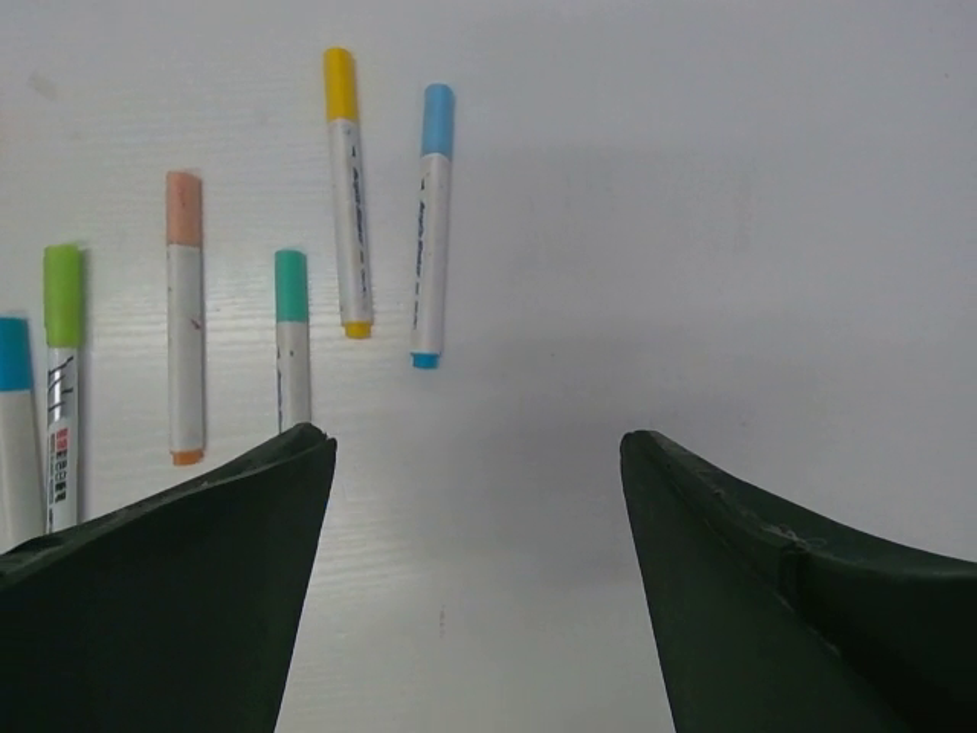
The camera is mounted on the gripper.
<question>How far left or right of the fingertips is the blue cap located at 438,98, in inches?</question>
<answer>Probably 0.7 inches left.</answer>
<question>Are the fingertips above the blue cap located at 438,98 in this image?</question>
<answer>No.</answer>
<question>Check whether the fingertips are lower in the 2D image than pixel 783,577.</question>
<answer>No.</answer>
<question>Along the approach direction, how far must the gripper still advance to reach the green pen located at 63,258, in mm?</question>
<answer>The green pen located at 63,258 is 105 millimeters ahead.</answer>
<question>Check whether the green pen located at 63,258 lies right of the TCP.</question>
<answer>No.</answer>
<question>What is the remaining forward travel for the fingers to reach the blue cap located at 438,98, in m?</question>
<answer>Still 0.171 meters.</answer>
